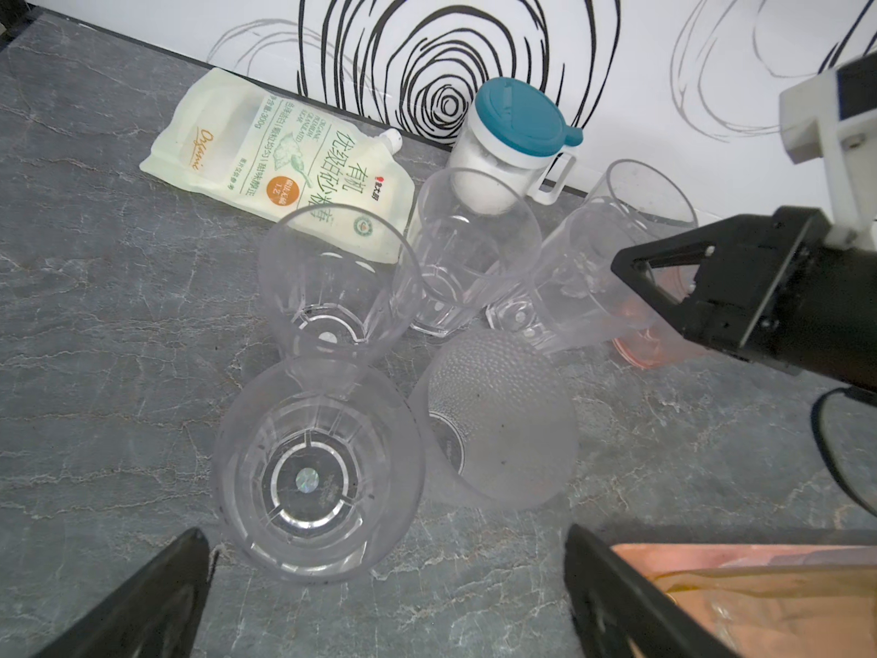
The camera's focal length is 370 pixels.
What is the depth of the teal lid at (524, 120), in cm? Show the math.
Actual span: about 8.3 cm
Endpoints: (486, 82), (557, 152)
Span in pixels = sqrt((557 - 486)^2 + (152 - 82)^2) = 100 px
Distance = focal length * actual span / span in pixels = 370 * 8.3 / 100 = 30.7 cm
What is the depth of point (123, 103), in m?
0.309
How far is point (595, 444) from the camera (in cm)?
29.0
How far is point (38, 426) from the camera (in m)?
0.201
